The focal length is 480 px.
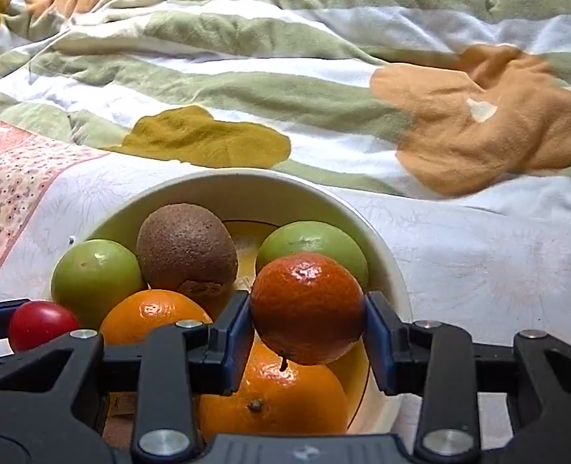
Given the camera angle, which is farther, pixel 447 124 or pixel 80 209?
pixel 447 124

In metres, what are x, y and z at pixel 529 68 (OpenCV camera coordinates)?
(0.327, -0.214, 0.559)

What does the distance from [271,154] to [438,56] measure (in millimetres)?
285

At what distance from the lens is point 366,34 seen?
2.172 feet

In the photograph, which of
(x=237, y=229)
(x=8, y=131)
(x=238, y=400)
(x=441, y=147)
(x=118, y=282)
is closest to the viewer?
(x=238, y=400)

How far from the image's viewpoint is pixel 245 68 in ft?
2.225

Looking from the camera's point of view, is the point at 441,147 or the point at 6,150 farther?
the point at 441,147

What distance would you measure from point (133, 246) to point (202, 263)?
0.070 m

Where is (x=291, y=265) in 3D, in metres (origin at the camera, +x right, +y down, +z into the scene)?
(0.001, 0.009, 0.132)

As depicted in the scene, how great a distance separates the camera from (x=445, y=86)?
0.573m

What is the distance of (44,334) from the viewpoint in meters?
0.192

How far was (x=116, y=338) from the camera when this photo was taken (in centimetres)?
20.5

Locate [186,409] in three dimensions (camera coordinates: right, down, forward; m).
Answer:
(-0.015, 0.028, 0.070)

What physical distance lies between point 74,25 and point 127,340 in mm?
916

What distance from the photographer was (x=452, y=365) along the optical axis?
0.082 meters

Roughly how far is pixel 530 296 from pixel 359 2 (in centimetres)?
58.8

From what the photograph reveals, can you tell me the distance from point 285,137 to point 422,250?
0.349m

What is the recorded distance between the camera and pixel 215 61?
2.390 feet

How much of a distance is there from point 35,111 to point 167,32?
0.290 meters

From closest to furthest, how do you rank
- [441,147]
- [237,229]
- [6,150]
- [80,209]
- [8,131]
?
[237,229], [80,209], [6,150], [8,131], [441,147]

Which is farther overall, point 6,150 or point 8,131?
point 8,131

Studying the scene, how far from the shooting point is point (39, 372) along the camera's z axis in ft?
0.267

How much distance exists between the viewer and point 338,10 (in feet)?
2.276
